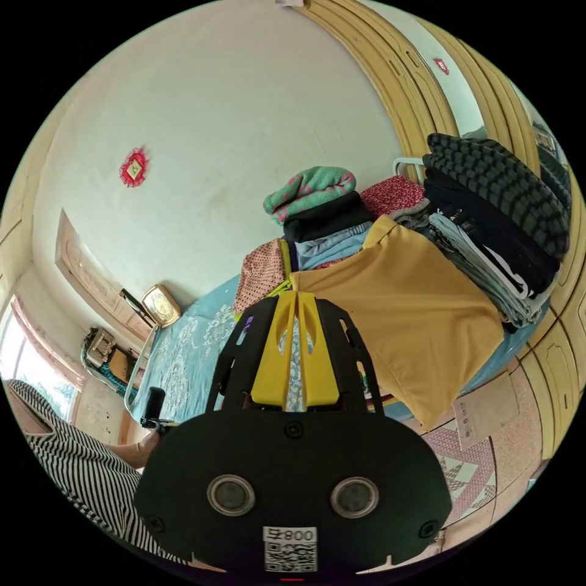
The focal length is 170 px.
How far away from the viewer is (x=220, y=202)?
3.122 feet

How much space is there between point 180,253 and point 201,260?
0.619ft

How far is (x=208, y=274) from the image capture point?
1281mm

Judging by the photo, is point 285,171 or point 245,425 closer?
point 245,425

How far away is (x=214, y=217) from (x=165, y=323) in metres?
1.167

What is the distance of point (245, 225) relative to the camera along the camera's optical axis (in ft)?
3.498

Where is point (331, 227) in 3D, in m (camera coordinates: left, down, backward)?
(-0.124, -0.240, -0.550)

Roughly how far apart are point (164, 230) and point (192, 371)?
3.397ft

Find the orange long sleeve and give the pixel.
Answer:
(403,305)

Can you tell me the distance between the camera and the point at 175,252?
1.135m

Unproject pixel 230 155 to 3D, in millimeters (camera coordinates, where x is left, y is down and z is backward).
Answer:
(387, -845, -767)

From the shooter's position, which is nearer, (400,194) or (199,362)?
(400,194)

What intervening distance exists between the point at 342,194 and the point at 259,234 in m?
0.731

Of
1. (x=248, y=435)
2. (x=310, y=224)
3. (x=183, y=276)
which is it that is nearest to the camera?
(x=248, y=435)

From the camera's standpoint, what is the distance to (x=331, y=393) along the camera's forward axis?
61mm

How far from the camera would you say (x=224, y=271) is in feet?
4.175

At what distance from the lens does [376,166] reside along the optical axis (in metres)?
0.829

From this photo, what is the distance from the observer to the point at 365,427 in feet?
0.144
